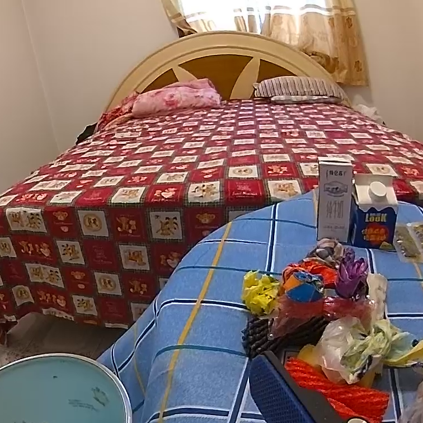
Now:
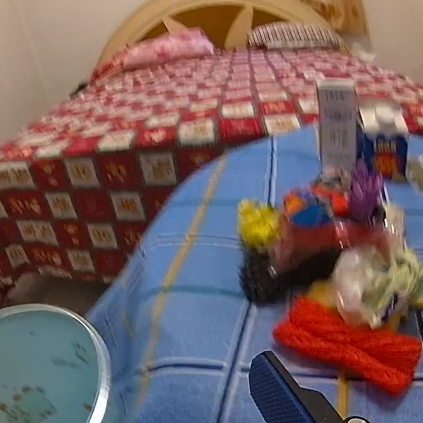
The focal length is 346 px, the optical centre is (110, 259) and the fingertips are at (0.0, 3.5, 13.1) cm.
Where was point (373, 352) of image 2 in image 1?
[349, 403]
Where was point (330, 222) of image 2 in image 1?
[320, 298]
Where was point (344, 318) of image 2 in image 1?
[326, 376]
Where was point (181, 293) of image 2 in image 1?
[192, 351]
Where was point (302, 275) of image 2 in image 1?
[295, 339]
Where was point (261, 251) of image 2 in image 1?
[261, 318]
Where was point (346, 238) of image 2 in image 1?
[333, 311]
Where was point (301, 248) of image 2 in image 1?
[295, 318]
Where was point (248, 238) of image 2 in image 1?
[251, 306]
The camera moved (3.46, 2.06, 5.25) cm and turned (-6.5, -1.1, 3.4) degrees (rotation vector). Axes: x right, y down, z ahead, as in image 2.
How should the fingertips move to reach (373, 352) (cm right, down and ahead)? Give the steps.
Same point in image 1: (349, 403)
Lens distortion: too large to triangulate
Estimated depth ~ 17.2 cm
Right of the camera ~ 17.3 cm
Down from the camera ~ 6.1 cm
Offset = (right, down, depth) - fingertips = (17.3, 6.1, 17.2) - (0.0, 3.5, 13.1) = (17.3, 2.6, 4.1) cm
Would closing now pinch that exact spot? no
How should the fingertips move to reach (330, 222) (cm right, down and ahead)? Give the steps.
Same point in image 1: (320, 298)
Lens distortion: too large to triangulate
Estimated depth ~ 22.1 cm
Right of the camera ~ 16.5 cm
Down from the camera ~ -2.7 cm
Offset = (right, down, depth) - fingertips = (16.5, -2.7, 22.1) - (0.0, 3.5, 13.1) = (16.5, -6.2, 9.0) cm
Would closing now pinch that exact spot? no
